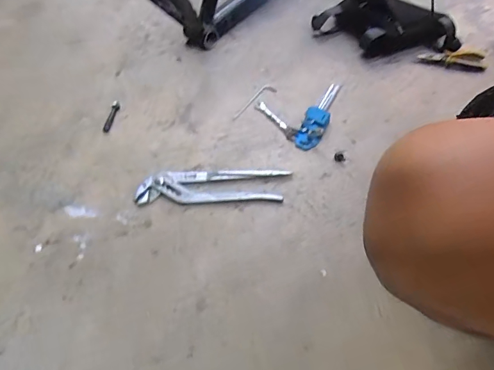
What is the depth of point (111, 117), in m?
0.767
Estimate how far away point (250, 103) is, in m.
0.803
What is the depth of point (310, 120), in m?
0.771
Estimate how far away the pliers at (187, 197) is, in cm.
67.7
